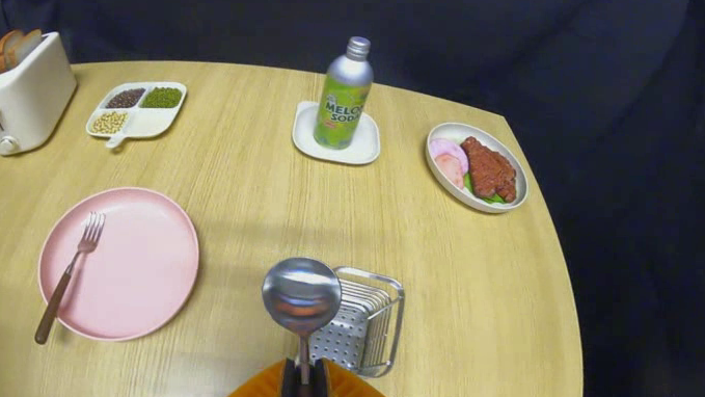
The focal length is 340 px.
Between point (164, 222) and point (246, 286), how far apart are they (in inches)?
5.15

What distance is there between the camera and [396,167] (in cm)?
51.1

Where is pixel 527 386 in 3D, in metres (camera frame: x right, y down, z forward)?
(0.241, 0.266, 0.333)

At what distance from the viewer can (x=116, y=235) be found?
0.325 m

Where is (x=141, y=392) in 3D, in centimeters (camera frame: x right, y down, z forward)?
(-20.0, 21.6, 23.2)

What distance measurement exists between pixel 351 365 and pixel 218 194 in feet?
0.922

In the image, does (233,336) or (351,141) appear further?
(351,141)

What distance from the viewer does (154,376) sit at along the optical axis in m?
0.247

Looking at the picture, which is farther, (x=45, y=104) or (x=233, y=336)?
(x=45, y=104)

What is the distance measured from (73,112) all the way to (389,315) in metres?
0.628

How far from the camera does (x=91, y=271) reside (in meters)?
0.289

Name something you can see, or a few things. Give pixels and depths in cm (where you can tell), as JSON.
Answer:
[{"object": "pink plate", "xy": [131, 265], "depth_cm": 31.1}, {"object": "soda bottle", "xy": [343, 95], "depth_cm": 41.1}, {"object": "fork", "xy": [70, 276], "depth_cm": 25.6}, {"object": "table", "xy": [254, 180], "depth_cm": 43.4}, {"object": "metal spoon", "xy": [301, 295]}, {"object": "wire cutlery holder", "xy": [372, 321]}]

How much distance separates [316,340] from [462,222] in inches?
11.12

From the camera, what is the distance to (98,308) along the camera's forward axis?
0.266 meters

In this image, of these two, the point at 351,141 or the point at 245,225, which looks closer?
the point at 245,225

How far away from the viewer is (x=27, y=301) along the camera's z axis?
236mm

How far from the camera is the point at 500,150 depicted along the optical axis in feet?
1.900

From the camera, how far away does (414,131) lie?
23.02 inches
